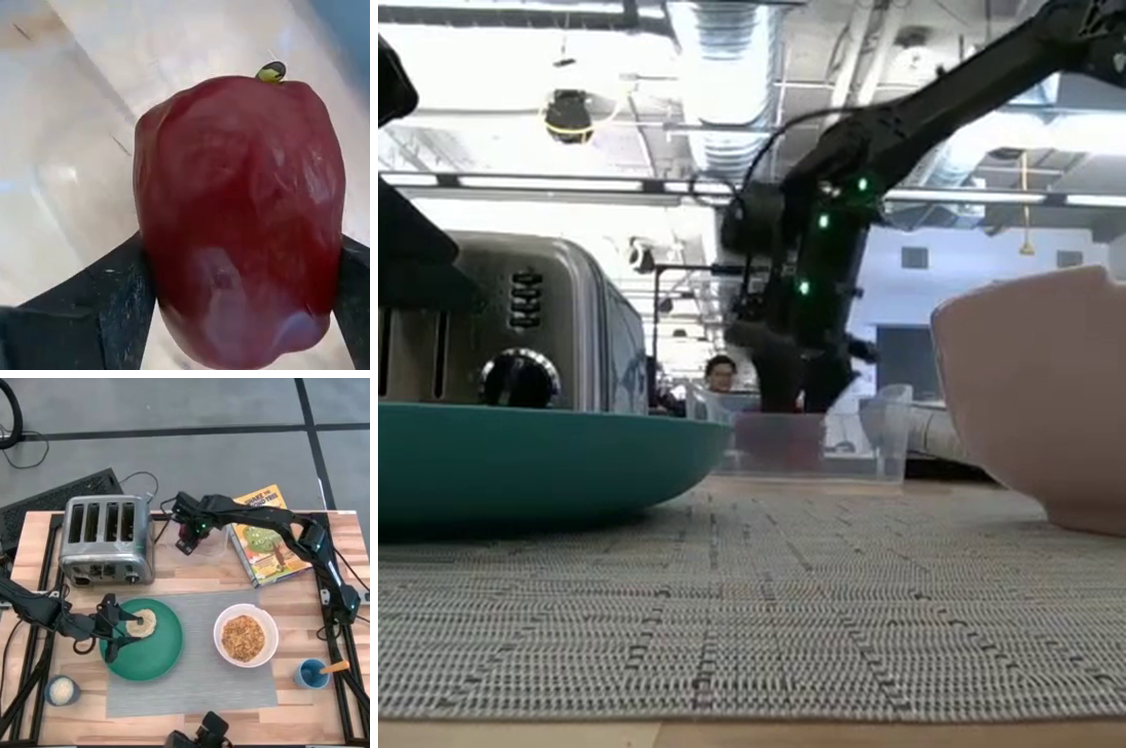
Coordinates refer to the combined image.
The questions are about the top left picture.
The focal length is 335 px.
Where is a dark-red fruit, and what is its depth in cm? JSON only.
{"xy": [236, 215], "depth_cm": 7.7}
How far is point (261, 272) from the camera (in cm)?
8.0
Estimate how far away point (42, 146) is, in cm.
14.6
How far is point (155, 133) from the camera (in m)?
0.084
